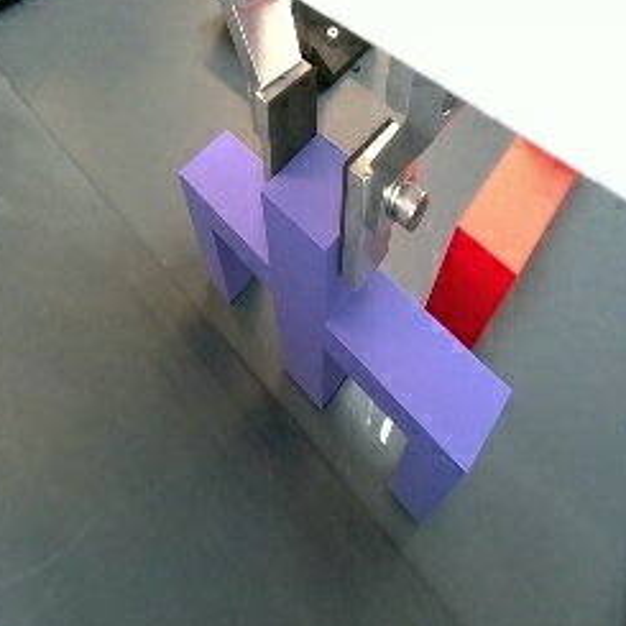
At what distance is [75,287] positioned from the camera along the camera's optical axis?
0.213 meters

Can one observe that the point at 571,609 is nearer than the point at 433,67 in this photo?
No

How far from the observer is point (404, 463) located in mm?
163

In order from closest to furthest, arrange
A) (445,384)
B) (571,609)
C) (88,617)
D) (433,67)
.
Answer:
(433,67)
(445,384)
(88,617)
(571,609)

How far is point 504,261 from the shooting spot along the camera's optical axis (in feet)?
0.568

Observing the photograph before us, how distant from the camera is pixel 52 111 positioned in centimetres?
30.5

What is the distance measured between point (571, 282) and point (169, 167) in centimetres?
27.4

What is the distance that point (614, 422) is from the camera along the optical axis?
0.218 meters

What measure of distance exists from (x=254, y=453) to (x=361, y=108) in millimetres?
218

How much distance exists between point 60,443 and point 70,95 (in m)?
0.232

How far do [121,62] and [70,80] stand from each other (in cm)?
4.2

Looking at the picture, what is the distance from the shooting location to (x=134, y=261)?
22.7 centimetres

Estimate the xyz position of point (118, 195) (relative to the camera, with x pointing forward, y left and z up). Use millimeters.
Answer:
(273, 135, 61)

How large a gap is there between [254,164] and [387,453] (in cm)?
12.8

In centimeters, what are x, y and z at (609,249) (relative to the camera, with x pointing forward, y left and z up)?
(26.2, -19.2, 3.1)

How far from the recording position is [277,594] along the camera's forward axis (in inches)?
6.50

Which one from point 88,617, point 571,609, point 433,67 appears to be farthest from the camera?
point 571,609

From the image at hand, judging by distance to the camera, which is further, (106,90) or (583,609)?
(106,90)

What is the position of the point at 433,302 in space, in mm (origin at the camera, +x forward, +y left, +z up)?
(219, -65, 4)

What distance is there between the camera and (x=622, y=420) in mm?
218

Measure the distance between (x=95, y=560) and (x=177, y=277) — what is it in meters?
0.126

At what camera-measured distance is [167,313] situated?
21.2cm

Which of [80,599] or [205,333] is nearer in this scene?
[80,599]
